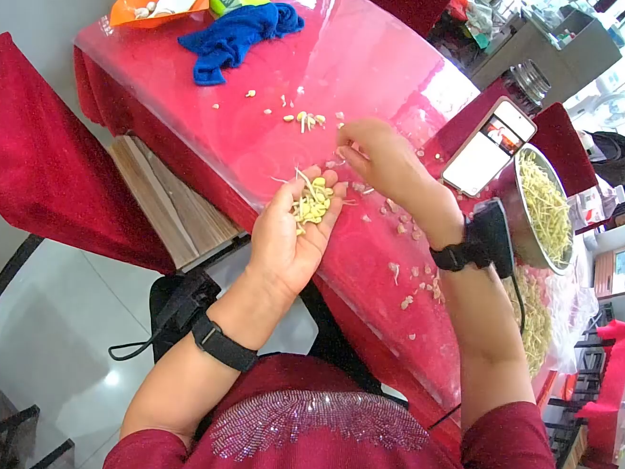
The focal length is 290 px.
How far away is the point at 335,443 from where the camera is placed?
191mm

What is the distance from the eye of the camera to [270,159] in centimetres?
34.0

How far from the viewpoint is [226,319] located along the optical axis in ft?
0.788

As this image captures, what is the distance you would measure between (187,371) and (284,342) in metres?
0.807

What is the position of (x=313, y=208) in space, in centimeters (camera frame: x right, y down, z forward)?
(0.1, -2.7, 29.8)

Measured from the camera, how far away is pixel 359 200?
358 millimetres

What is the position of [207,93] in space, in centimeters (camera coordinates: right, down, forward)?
(-13.4, -19.5, 34.5)

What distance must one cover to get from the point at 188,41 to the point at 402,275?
0.458 metres

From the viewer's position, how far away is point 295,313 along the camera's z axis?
1001 mm

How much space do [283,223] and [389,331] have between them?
0.596 ft

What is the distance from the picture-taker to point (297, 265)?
0.262 meters

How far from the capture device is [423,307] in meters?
0.342

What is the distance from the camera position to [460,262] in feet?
0.863

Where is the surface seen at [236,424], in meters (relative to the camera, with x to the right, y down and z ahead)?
(-0.060, 0.162, 0.205)

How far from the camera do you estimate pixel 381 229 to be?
0.355 m
